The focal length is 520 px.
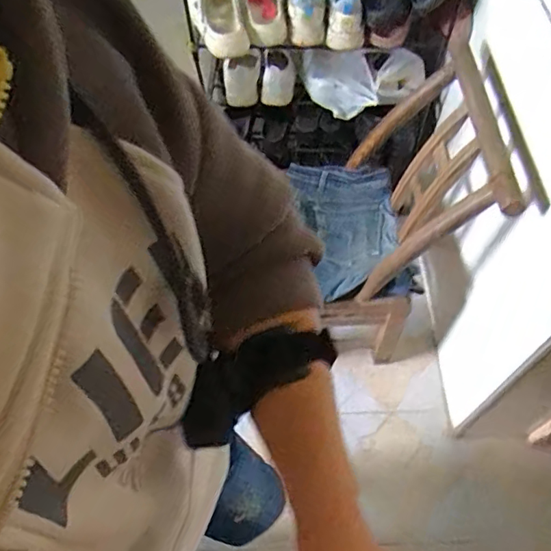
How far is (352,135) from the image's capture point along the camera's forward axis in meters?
1.38

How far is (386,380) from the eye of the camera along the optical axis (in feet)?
4.54

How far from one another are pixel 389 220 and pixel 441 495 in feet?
2.33

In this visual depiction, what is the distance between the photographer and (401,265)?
100.7 cm

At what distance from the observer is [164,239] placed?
24.1 cm

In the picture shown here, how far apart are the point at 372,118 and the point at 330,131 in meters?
0.12

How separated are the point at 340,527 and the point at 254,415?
83 mm

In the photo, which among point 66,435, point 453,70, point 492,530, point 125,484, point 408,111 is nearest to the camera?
point 66,435

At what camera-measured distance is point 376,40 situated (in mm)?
1104

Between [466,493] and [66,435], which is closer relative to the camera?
[66,435]

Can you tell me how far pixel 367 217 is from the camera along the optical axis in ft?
4.00

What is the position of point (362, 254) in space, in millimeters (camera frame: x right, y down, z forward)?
(189, -45, 1136)

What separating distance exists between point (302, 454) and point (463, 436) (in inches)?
44.76

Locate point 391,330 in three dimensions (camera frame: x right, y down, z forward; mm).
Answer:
(272, 128, 1232)

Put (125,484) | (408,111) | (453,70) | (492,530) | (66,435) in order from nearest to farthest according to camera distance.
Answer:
(66,435), (125,484), (453,70), (408,111), (492,530)

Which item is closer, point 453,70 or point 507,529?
point 453,70

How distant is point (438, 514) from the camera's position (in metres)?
1.31

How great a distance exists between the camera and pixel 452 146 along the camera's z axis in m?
0.96

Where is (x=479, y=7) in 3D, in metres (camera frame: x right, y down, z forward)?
(0.406, -0.532, 1.013)

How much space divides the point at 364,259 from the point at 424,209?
0.17 meters

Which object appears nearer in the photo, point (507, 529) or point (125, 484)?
point (125, 484)

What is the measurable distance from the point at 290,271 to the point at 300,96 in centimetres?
110.0

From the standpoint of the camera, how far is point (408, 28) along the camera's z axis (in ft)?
3.73
